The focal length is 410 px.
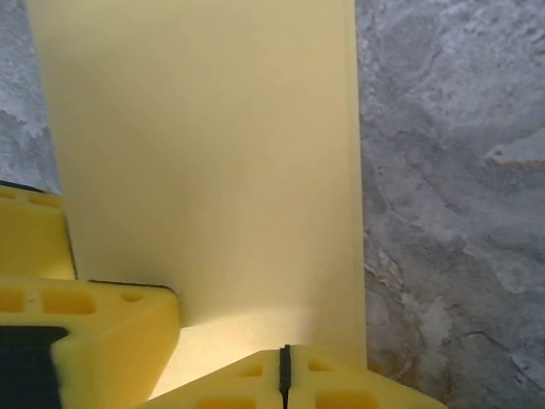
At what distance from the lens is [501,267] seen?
0.068 metres

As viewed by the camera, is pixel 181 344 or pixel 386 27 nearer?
pixel 386 27

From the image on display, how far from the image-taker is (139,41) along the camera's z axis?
0.103m

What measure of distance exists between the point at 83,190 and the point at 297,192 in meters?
0.071

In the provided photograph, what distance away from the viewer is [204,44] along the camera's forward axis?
0.095 m

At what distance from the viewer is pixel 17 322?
0.231 feet

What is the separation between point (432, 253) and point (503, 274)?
0.013 metres

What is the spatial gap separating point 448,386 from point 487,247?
0.030 meters

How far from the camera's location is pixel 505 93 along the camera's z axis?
0.211 feet

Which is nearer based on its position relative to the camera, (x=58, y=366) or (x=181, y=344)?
(x=58, y=366)

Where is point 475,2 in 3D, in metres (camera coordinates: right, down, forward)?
(0.033, -0.033, 0.065)

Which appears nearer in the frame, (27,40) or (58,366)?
(58,366)

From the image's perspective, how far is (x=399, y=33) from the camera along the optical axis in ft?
0.242

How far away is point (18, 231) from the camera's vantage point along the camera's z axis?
12.6cm

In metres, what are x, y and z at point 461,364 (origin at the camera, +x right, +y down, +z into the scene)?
(0.036, 0.031, 0.075)

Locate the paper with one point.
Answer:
(197, 121)

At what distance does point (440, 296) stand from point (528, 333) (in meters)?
0.015

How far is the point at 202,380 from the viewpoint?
74mm
